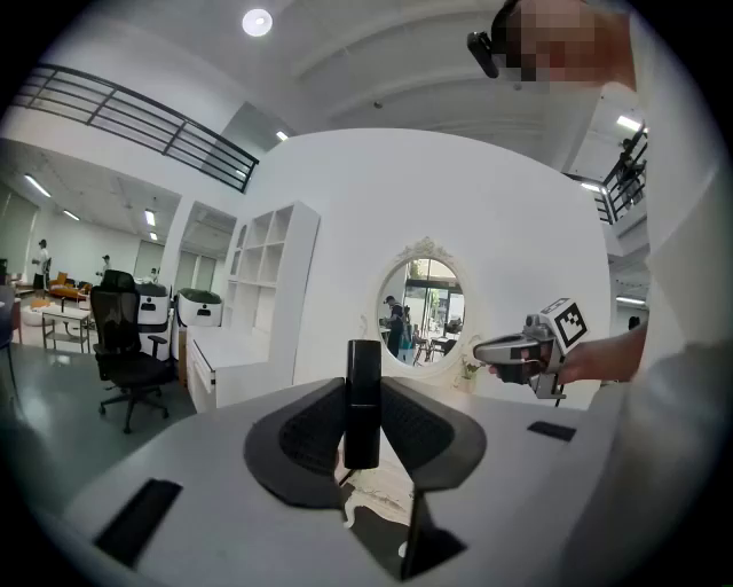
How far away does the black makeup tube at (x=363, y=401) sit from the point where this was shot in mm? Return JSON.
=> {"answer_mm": 104}
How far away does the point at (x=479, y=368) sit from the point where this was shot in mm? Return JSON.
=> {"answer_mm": 657}
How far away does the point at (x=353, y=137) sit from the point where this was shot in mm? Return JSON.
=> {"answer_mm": 1365}
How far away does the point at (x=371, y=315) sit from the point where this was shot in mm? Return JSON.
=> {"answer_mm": 969}
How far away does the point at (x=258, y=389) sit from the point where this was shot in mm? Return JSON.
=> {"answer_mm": 986}
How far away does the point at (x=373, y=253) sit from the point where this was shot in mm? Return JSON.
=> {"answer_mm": 1046}
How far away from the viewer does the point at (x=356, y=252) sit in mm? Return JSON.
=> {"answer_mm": 1114}
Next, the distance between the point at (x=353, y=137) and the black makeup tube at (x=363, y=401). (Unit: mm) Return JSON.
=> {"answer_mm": 2059}
